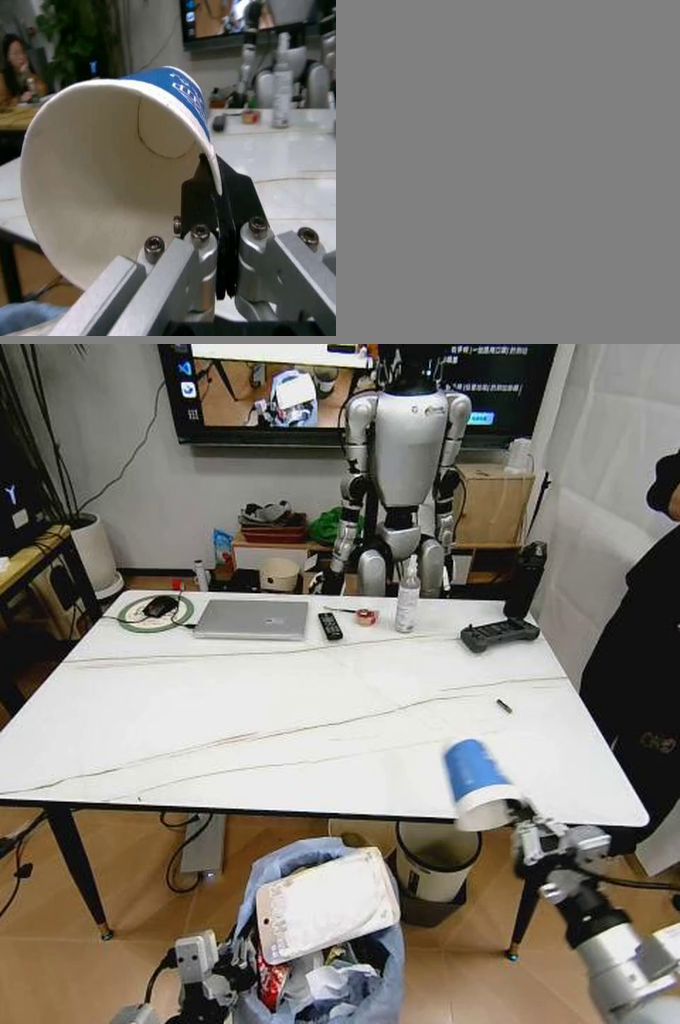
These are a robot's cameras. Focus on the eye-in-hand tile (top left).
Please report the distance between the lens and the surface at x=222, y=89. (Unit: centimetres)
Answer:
232.9cm
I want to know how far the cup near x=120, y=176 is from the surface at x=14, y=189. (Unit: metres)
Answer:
0.649m
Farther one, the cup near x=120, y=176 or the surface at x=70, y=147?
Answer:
The cup near x=120, y=176
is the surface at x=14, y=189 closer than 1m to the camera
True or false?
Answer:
True
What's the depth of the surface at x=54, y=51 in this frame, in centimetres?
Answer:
294.0cm
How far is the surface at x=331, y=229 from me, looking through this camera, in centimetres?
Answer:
34.9cm
